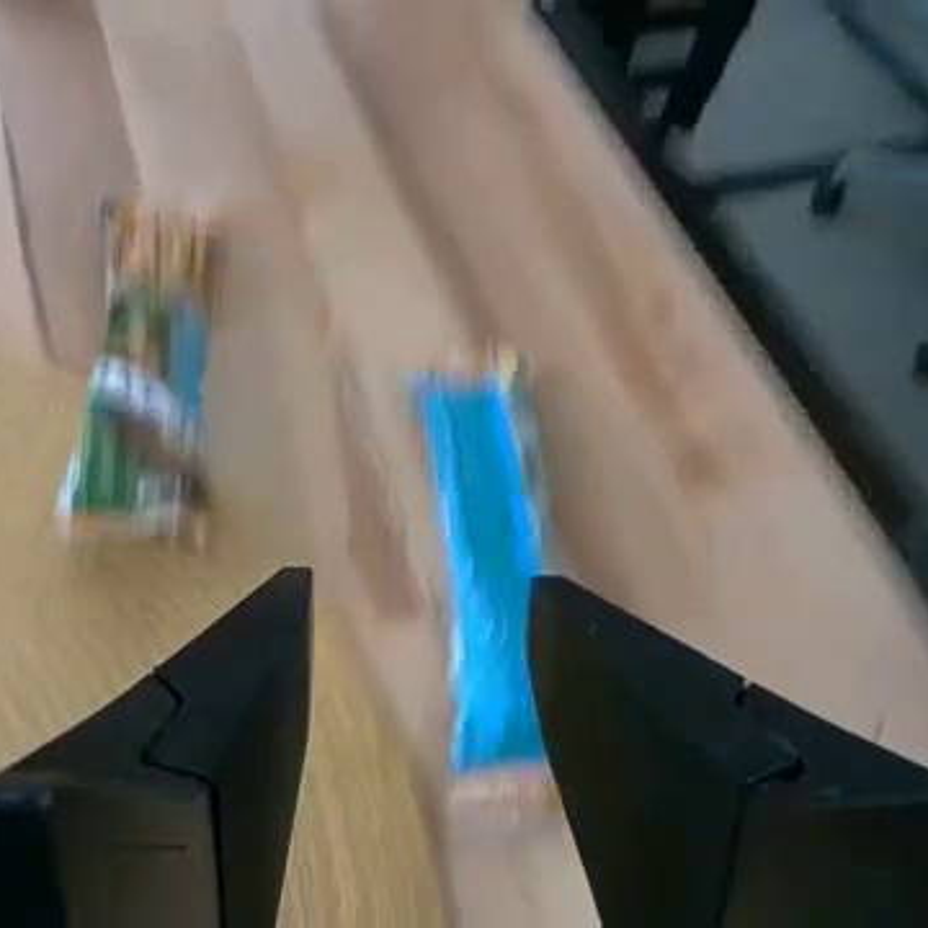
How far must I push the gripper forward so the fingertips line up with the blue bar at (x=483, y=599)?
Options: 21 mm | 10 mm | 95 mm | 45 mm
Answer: 95 mm
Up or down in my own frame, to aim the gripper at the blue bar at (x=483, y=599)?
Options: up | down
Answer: down
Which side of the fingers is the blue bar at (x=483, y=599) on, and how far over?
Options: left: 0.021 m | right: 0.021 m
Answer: right: 0.021 m
